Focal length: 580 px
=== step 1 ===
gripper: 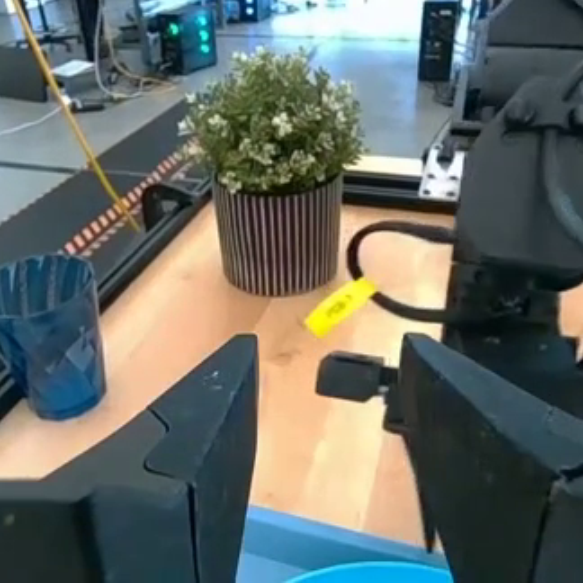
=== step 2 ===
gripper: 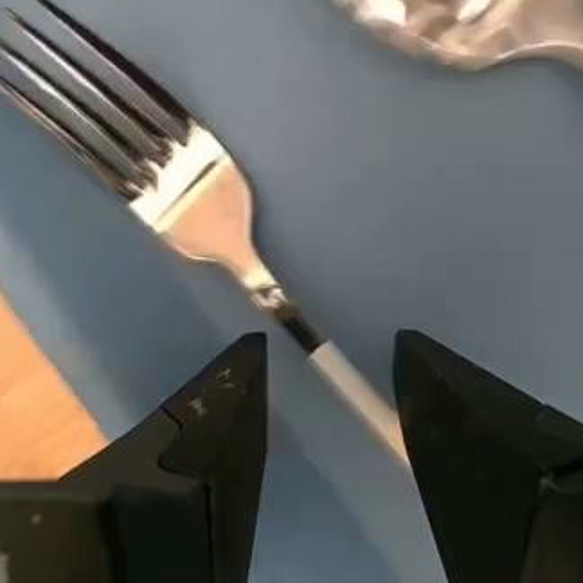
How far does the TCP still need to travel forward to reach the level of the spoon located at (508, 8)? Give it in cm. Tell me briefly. 1.7 cm in the pointing direction.
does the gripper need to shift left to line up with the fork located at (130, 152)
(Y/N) Y
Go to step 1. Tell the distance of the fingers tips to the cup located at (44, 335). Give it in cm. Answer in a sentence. I estimate 36.4 cm.
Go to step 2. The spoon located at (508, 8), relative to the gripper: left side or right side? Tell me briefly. The spoon located at (508, 8)? right.
